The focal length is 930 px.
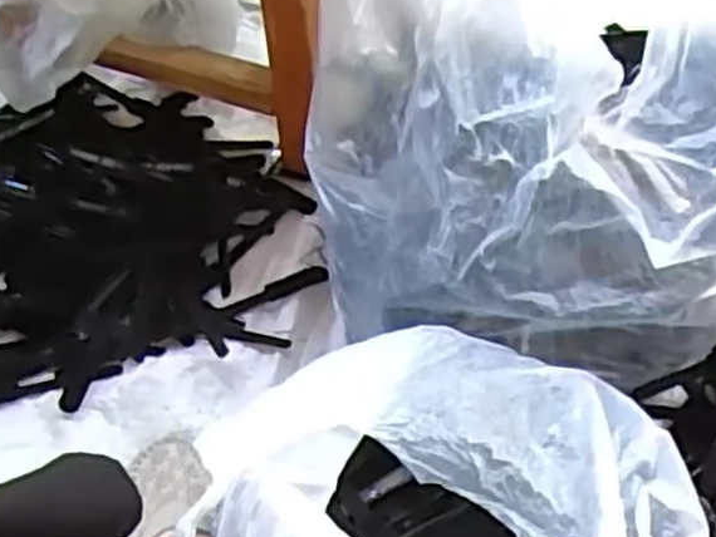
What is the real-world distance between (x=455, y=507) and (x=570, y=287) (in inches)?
6.94

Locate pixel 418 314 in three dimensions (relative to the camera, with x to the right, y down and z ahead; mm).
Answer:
(42, 33, 652)

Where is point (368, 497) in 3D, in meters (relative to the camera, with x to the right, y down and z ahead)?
(0.007, 0.140, 0.557)

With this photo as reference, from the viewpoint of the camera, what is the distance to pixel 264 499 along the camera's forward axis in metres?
0.496

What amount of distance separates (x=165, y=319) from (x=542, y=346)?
306mm

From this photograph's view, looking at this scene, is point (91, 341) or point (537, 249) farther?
point (91, 341)

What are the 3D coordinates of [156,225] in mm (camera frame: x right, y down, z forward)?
(-170, -35, 792)

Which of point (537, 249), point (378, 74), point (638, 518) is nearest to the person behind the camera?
point (638, 518)

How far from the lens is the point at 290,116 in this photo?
0.769m

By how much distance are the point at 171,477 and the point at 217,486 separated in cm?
19.7

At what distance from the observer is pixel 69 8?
0.654m

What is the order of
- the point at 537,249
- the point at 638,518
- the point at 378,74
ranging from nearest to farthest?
the point at 638,518 → the point at 537,249 → the point at 378,74

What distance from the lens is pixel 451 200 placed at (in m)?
0.629

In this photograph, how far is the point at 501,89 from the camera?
0.644 m

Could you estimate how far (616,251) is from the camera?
0.641 m

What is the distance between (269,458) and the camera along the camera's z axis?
51.1cm

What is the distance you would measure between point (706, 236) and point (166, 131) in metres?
0.471

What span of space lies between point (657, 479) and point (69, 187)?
52.2cm

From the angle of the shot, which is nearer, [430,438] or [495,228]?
[430,438]

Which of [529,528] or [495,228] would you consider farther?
[495,228]

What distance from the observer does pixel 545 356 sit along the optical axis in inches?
26.37

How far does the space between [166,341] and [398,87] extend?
0.894ft

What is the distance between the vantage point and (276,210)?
822mm
